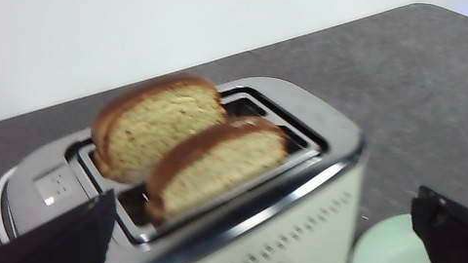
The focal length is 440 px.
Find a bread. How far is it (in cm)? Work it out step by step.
Location: (152, 118)
Opposite edges: (95, 165), (208, 81)
Span in the image = √((208 − 95)² + (165 − 81)²) = 141 px
Actual span ≈ 10.8 cm
Distance from the camera = focal length × actual span / span in the image = 440 × 10.8 / 141 = 33.7 cm
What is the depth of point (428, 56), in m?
0.90
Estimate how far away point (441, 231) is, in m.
0.12
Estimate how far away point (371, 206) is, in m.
0.55
